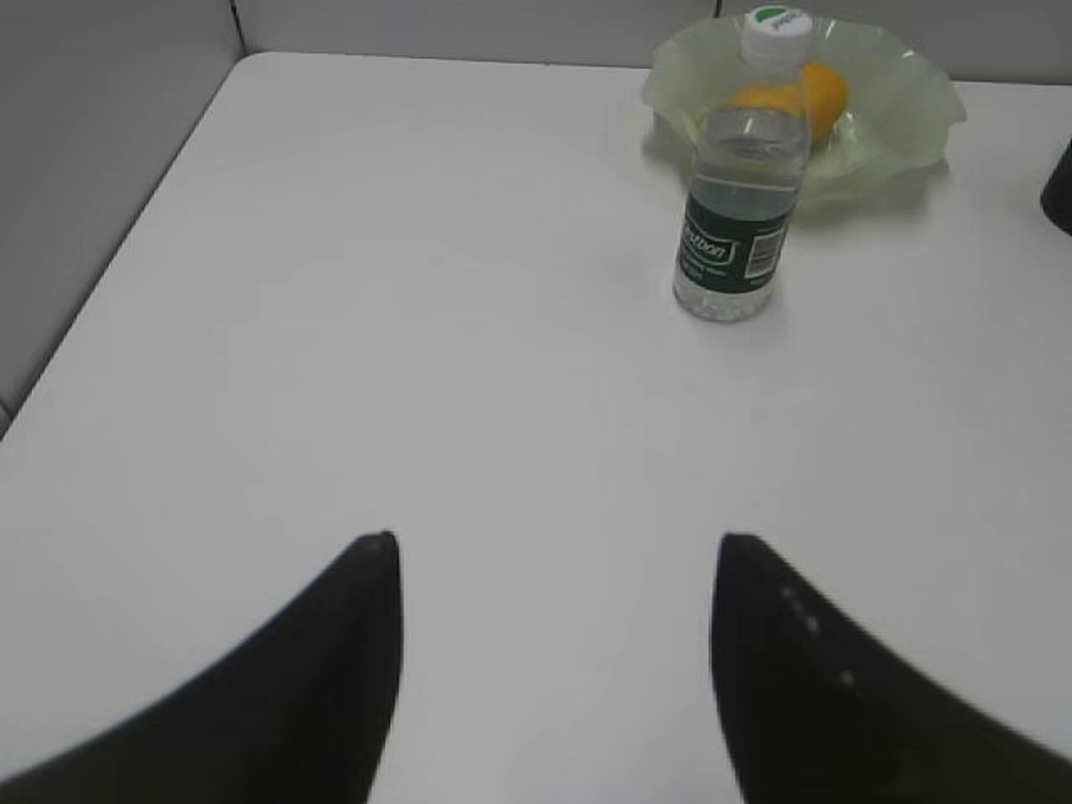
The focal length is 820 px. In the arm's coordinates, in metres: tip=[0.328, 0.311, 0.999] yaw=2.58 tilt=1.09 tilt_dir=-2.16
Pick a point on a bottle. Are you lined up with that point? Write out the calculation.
Bottle: pixel (737, 201)
Spot straight below the gripper: below the image
Gap right in the image ≈ 0.108 m
Gap up in the image ≈ 0.300 m
Image right, in the arm's axes = (cos(yaw), sin(yaw)) = (cos(2.58), sin(2.58)) = (-0.846, 0.533)
Image up, in the arm's axes = (-sin(yaw), cos(yaw)) = (-0.533, -0.846)
Move = gap right * image right + gap up * image up = 0.108 * (-0.846, 0.533) + 0.300 * (-0.533, -0.846) = (-0.251, -0.196) m
Goal = tip + move = (0.328, 0.311) + (-0.251, -0.196) = (0.077, 0.115) m
Distance to move = sqrt((-0.251)^2 + (-0.196)^2) = 0.318 m
Lined up (within 0.02 m)? 0.318 >= 0.02, so no
